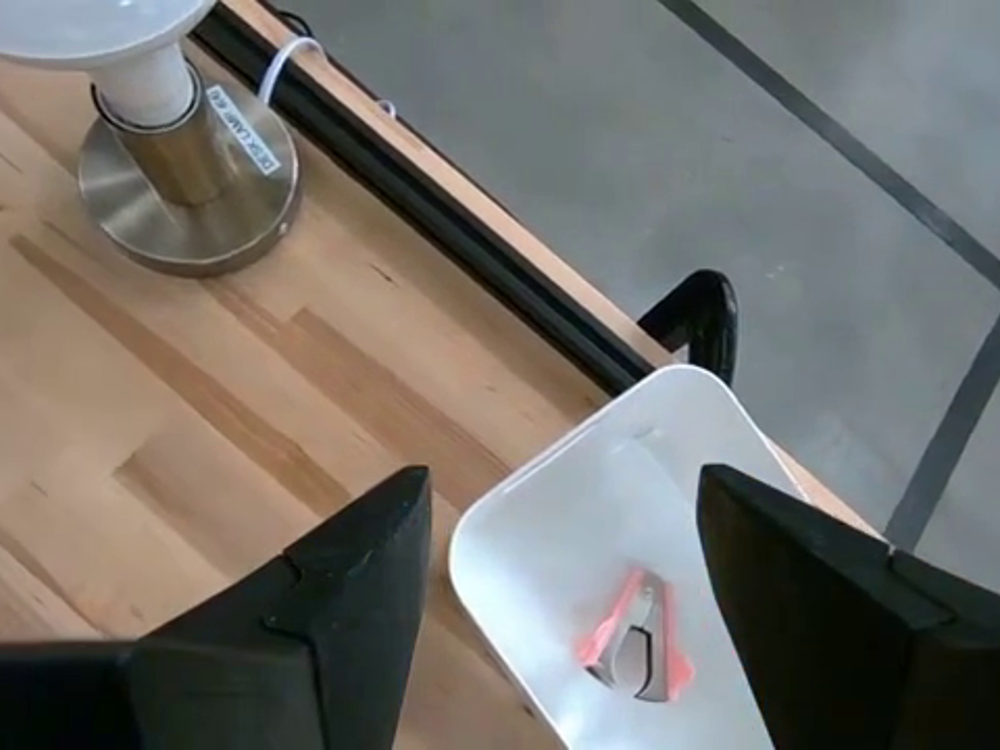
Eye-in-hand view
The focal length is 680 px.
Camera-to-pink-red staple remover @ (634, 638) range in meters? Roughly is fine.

0.30

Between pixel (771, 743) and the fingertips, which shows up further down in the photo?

pixel (771, 743)

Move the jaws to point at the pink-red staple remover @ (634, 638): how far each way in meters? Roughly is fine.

right 0.04, down 0.16

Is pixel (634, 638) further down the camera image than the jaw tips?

yes

